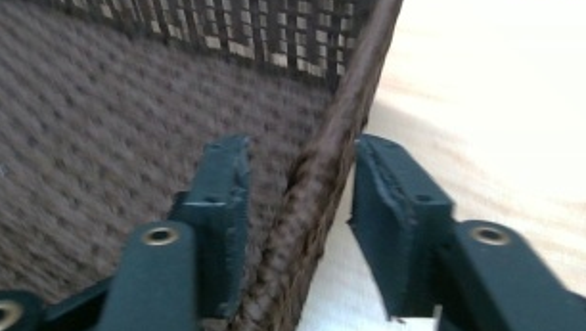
Q1. Next, the distance between the point at [575, 83] and the point at [500, 35]. Answer in centimetres.
A1. ~6.4 centimeters

Q2. When you look at this picture and think about how far things are from the camera, which would you say is nearer, the point at [575, 83] or the point at [87, 201]?
A2. Closer: the point at [87, 201]

Q3. The point at [75, 217]: less than 54 centimeters from camera?
A3. yes

Q4. Calculate the distance from the point at [75, 217] to the point at [345, 207]. Answer in centimetres.
A4. Approximately 14.6 centimeters.

Q5. If you stretched a string from the point at [167, 167] straight to the point at [87, 201], how long would it be? Answer in centimetres.
A5. About 4.7 centimeters.

Q6. From where this photo was taken, how far away is the point at [81, 12]? Answer in centimetres.
A6. 30.8 centimeters from the camera.

